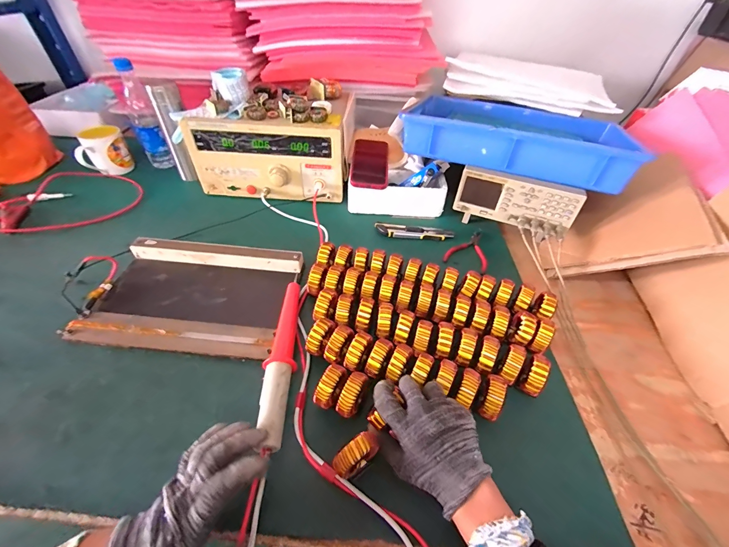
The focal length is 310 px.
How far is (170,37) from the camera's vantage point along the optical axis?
791mm

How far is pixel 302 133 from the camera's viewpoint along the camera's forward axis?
61.0 centimetres

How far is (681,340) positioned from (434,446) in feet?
1.473

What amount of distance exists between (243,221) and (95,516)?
478 millimetres

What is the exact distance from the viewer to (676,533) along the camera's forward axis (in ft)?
1.055

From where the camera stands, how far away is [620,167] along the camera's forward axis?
51.0 centimetres

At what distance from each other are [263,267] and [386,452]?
34.5 cm

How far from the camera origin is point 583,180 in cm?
53.8

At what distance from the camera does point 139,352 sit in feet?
1.427

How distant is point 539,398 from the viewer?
0.415 m

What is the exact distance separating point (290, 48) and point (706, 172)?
913mm

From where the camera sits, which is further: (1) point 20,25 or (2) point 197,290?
(1) point 20,25

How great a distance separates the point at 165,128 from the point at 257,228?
1.051 ft

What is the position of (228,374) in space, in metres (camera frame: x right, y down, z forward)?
(-0.182, 0.135, 0.420)

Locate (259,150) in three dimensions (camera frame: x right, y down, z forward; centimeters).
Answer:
(-21.2, -24.7, 63.1)

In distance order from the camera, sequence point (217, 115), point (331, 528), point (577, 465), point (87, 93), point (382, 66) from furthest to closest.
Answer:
point (87, 93) → point (382, 66) → point (217, 115) → point (577, 465) → point (331, 528)

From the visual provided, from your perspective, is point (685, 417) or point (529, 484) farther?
point (685, 417)

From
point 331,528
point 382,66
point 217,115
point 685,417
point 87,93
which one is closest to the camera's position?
point 331,528

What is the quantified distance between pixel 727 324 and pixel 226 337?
2.305ft

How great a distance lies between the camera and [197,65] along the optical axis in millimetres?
831

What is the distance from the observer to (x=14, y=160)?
69.0 centimetres

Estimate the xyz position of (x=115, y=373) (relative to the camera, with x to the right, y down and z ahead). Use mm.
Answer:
(-329, 132, 415)

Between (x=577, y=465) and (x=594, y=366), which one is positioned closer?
(x=577, y=465)
